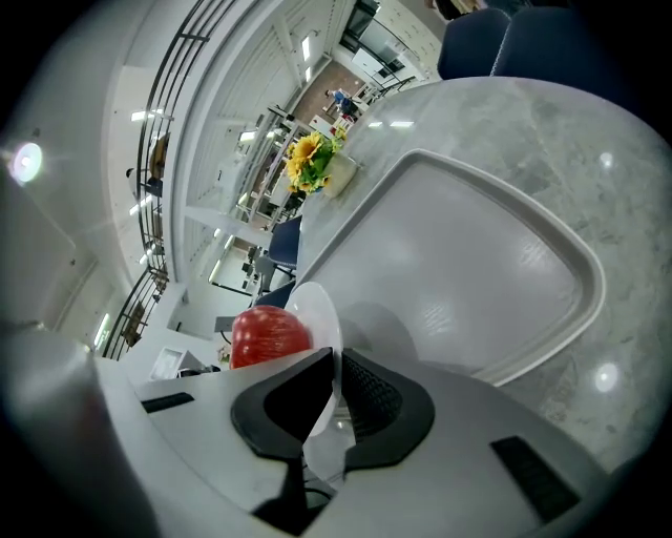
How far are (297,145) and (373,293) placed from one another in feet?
1.339

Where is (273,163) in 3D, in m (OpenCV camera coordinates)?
(-0.945, -1.632, 2.004)

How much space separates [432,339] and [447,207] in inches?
4.91

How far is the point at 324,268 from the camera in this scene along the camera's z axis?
11.88 inches

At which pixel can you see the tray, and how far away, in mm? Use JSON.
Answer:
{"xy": [473, 262], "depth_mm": 102}

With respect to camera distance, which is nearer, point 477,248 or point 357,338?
point 477,248

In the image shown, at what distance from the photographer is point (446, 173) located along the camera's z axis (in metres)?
0.138

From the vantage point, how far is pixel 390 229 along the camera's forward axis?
0.193 metres

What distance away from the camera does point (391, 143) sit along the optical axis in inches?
11.37

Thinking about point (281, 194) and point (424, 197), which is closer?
point (424, 197)

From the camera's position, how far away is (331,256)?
0.296m

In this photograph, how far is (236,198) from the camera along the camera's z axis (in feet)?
8.157

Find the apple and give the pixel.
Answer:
(270, 334)

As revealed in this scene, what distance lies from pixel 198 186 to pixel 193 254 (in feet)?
7.196

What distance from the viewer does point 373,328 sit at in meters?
0.165

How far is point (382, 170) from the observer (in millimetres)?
279

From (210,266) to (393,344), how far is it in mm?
6998

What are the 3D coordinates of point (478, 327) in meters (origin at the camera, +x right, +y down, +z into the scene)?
(0.099, 0.038, 0.086)
